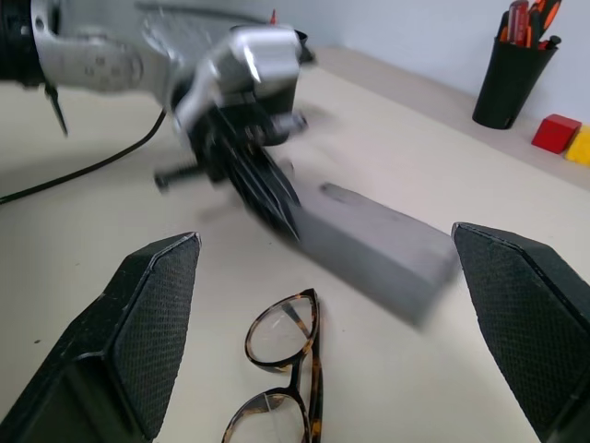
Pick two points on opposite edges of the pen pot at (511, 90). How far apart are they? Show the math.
True span ≈ 11.2 cm
Opposite edges: (500, 128), (525, 47)
Span in pixels = √((525 − 500)² + (128 − 47)²) = 85 px
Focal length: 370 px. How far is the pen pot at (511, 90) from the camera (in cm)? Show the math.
Distance from the camera = focal length × true span / span in pixels = 370 × 11.2 / 85 = 48.8 cm
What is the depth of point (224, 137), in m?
0.237
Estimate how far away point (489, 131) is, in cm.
53.2
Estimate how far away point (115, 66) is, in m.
0.260
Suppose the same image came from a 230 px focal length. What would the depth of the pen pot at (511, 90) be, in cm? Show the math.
Distance from the camera = focal length × true span / span in pixels = 230 × 11.2 / 85 = 30.3 cm
